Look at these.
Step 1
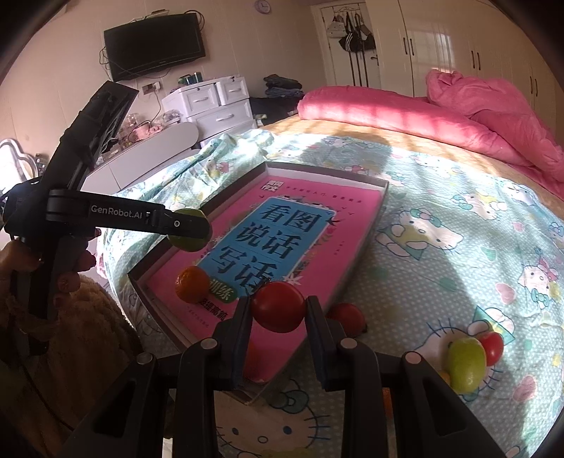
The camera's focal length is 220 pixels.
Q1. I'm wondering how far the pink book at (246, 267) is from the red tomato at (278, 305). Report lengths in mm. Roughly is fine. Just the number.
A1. 136

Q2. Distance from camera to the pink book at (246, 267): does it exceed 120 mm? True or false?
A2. true

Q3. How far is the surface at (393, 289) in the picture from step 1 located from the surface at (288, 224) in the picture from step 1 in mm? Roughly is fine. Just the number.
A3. 153

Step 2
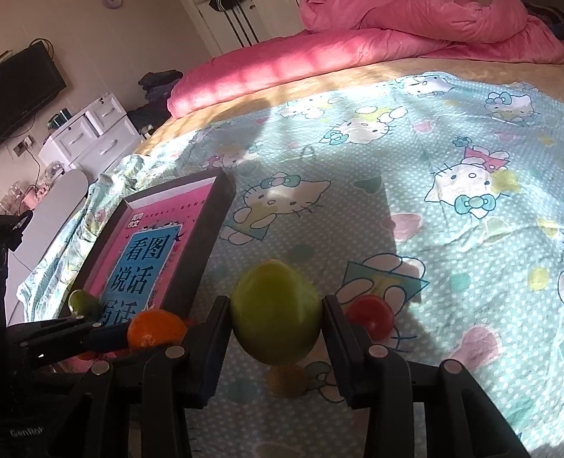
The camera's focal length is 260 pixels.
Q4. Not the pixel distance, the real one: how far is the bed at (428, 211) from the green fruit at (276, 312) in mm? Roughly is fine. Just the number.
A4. 171

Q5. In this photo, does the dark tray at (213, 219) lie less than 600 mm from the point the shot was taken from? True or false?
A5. true

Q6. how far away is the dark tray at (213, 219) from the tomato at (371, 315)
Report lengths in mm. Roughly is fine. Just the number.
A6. 197

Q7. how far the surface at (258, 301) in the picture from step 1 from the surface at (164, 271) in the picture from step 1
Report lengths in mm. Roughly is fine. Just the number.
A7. 210

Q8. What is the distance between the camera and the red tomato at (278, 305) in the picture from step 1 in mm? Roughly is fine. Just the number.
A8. 107

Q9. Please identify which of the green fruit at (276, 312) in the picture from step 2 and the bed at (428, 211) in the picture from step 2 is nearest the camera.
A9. green fruit

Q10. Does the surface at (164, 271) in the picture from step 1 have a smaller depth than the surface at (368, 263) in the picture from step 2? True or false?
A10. false

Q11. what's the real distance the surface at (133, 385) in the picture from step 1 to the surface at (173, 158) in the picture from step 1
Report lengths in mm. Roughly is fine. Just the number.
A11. 1355

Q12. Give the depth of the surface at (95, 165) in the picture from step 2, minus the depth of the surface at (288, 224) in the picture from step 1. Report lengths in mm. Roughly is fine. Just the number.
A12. 919

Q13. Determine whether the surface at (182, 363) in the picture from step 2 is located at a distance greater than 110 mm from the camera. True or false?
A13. false

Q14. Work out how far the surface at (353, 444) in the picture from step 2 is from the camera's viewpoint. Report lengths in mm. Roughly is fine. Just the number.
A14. 106

